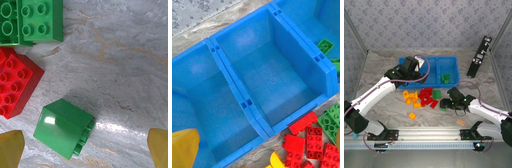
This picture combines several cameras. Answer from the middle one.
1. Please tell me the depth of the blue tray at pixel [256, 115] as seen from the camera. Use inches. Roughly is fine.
9 inches.
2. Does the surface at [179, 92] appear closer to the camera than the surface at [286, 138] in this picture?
No.
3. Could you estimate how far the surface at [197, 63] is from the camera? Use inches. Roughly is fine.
13 inches.
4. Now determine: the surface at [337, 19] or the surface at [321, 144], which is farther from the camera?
The surface at [337, 19].
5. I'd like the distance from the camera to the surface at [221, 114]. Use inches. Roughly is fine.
14 inches.
